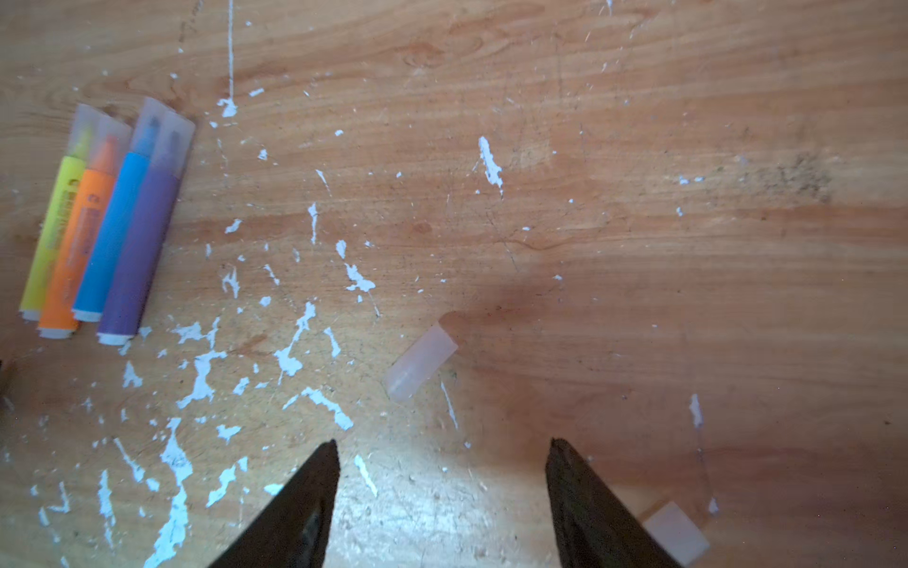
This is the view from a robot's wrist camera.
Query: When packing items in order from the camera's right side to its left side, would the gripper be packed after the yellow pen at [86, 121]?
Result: no
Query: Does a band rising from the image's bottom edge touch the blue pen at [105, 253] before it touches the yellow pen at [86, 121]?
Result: yes
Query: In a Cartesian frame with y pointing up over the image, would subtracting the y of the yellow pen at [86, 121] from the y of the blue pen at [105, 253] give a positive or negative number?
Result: negative
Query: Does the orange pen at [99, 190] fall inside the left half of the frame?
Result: yes
